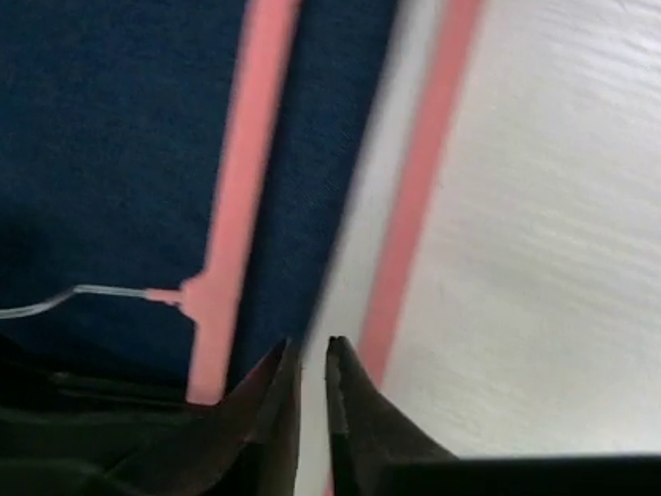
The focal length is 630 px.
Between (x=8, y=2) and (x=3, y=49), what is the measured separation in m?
0.019

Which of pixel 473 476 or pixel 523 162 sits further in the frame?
pixel 523 162

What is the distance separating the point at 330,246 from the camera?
22.5 centimetres

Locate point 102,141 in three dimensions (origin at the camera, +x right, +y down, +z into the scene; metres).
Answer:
(-0.090, -0.042, 0.249)

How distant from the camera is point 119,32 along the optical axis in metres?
0.243

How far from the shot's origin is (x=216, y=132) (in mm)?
227

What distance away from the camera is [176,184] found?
23.7 centimetres

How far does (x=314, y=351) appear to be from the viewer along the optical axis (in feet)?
0.805

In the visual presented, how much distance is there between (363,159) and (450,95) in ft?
0.125

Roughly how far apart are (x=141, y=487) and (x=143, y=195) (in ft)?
0.622

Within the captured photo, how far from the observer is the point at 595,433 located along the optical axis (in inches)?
8.16

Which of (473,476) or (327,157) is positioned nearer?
(473,476)

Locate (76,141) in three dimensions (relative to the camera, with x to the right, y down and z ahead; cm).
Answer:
(-10.2, -4.2, 25.3)

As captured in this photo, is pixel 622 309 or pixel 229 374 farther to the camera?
pixel 229 374

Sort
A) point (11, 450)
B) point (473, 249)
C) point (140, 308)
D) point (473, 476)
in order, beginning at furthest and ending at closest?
point (140, 308), point (473, 249), point (11, 450), point (473, 476)

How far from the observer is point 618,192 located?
0.646 feet

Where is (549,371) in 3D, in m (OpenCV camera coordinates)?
(0.075, 0.042, 0.211)

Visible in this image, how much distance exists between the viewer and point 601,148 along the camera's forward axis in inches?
7.78

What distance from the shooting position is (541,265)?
0.209m

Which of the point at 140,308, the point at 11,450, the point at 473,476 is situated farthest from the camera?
the point at 140,308

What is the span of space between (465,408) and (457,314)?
34mm

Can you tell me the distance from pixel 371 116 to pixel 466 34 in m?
0.041

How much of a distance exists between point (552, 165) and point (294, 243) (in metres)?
0.090
